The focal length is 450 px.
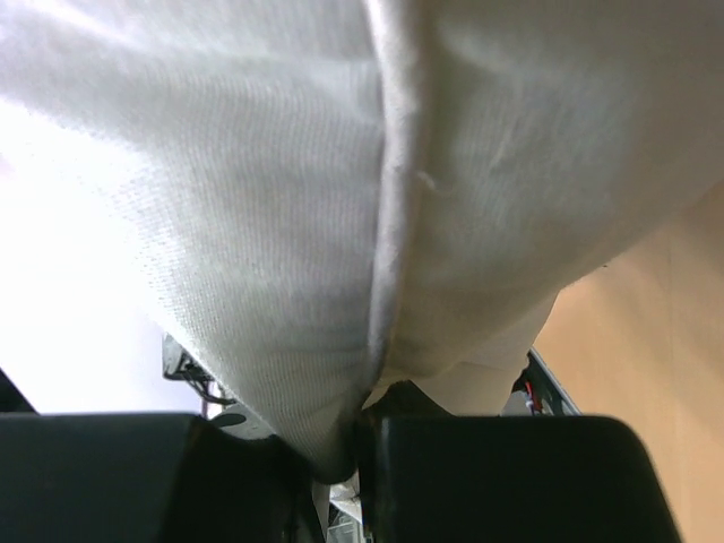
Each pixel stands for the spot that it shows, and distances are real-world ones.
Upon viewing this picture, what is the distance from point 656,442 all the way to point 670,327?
4.04 inches

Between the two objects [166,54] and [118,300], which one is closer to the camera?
[166,54]

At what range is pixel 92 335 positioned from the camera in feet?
2.345

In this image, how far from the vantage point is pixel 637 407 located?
0.947 feet

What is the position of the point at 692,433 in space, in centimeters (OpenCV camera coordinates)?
(17.1, 8.3, 22.9)

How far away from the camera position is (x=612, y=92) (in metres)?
0.086

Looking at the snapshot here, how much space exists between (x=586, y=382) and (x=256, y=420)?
0.374 meters

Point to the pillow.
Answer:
(283,204)

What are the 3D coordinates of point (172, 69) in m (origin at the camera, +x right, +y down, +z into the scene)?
(-0.034, -0.036, 0.078)

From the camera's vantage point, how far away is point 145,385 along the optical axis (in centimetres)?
74.9

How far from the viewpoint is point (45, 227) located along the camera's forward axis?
671 millimetres

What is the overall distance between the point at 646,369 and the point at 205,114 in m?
0.279

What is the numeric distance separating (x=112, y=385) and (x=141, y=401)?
0.176ft

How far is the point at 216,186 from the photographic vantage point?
0.080 metres

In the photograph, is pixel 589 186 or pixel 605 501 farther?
pixel 589 186

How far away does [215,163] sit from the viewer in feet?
0.261

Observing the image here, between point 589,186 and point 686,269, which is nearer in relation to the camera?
point 589,186

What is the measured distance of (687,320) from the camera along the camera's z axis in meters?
0.203
